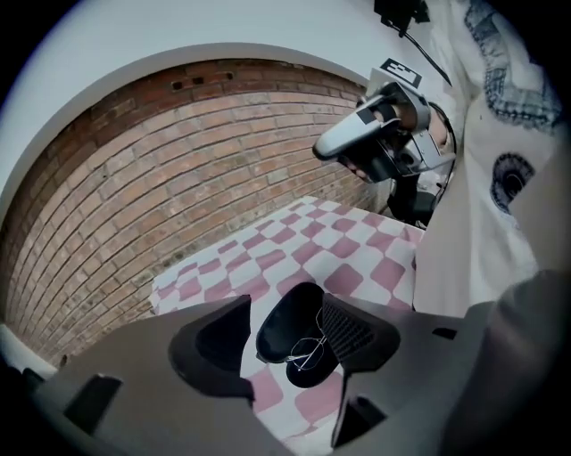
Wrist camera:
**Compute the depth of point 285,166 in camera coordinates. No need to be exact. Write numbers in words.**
Six hundred eight millimetres

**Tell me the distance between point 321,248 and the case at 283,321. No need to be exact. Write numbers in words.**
Two hundred twenty-three millimetres

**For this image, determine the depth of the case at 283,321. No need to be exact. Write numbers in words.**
Two hundred twenty-one millimetres

